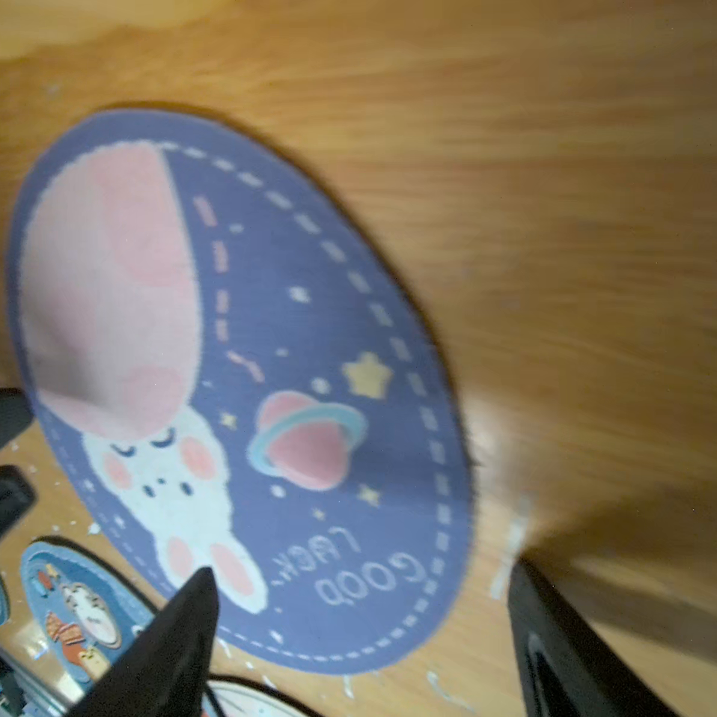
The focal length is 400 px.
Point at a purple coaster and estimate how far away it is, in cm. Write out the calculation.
Pixel: (270, 375)
Edges: (63, 135), (418, 647)
Span in pixels = √((418 − 63)² + (647 − 135)²) = 623 px
Real span ≈ 16.6 cm
Distance from the camera = focal length × real span ÷ span in pixels = 400 × 16.6 ÷ 623 = 10.7 cm
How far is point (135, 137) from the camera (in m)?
0.098
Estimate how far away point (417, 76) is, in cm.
6.9
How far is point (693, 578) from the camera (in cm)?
7.8
